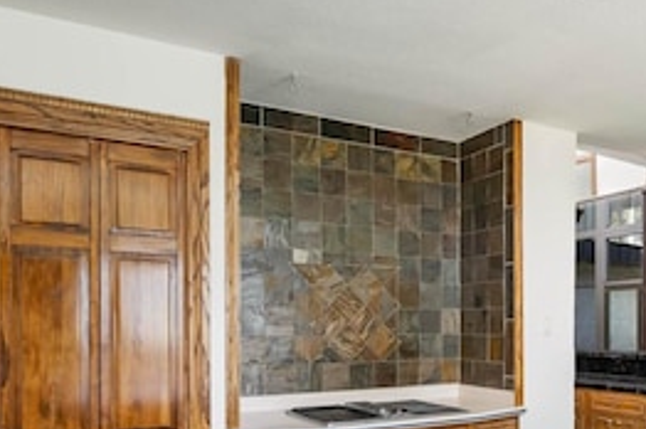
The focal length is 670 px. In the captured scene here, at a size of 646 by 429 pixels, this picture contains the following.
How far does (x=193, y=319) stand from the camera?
2.89 metres

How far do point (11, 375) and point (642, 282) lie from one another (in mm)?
5831

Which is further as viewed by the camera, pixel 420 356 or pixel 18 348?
pixel 420 356

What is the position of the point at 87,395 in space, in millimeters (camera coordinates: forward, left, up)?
(2711, 855, -701)

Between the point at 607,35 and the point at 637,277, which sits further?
the point at 637,277

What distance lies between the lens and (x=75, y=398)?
269 centimetres

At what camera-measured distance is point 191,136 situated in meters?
3.01

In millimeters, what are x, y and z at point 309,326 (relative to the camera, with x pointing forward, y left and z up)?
(3744, 52, -628)

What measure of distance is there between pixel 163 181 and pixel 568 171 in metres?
2.24

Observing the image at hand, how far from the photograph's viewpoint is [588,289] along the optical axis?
7.16 meters

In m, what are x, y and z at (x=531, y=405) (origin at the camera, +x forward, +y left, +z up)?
(3.54, -1.17, -1.07)

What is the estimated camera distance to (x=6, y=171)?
8.97 ft

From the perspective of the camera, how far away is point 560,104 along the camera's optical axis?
11.3ft

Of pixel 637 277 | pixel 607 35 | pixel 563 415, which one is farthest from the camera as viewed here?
pixel 637 277

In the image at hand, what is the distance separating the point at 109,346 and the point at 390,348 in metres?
1.68

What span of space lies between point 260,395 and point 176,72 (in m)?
1.63

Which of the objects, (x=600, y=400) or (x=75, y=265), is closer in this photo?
(x=75, y=265)

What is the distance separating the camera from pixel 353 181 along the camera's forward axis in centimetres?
396

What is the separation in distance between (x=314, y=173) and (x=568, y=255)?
1.53 meters

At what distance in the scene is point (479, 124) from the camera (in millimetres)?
3905

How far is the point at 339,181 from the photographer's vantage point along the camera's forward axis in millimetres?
3914

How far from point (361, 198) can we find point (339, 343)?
2.76ft

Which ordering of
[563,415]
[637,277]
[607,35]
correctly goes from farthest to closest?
[637,277], [563,415], [607,35]
